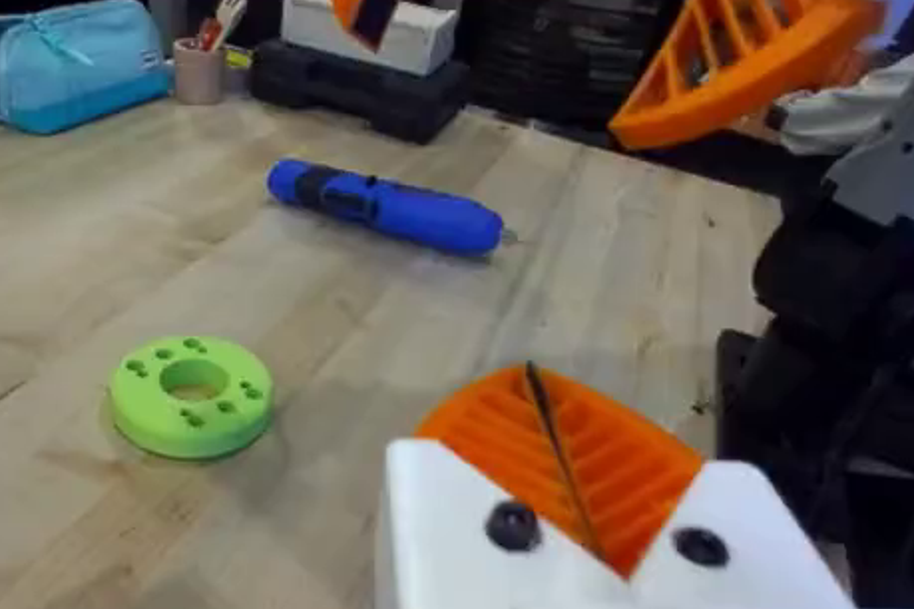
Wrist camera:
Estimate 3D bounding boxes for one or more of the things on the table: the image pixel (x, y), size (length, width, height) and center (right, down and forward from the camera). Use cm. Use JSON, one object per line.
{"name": "green plastic ring", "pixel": [190, 397], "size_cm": [8.7, 8.1, 2.1], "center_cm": [-14.4, 5.4, 38.0]}

